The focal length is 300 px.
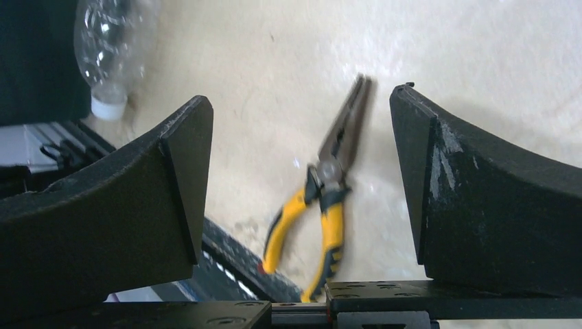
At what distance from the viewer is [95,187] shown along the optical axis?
6.9cm

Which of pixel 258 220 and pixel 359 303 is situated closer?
pixel 359 303

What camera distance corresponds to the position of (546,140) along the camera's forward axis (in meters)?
0.154

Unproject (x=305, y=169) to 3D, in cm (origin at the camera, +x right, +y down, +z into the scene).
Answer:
(0.7, 0.1, 23.6)

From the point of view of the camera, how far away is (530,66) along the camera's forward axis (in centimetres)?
16.7

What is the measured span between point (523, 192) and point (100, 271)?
3.80 inches

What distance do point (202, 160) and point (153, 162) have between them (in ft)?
0.117

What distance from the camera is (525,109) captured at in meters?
0.164

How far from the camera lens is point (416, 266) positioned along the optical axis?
6.70 inches

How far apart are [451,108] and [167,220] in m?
0.174

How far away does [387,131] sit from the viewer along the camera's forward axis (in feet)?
0.672

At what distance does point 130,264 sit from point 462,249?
0.306ft

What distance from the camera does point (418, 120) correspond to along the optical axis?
0.103 metres

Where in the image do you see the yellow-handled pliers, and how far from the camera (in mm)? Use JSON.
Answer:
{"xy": [322, 199], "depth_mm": 209}

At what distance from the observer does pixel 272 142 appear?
0.866 ft

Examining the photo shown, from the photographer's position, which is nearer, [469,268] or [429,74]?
[469,268]

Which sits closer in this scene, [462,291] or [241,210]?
[462,291]

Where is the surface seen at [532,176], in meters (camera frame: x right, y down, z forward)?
(0.050, 0.002, 0.062)

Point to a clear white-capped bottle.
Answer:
(110,48)
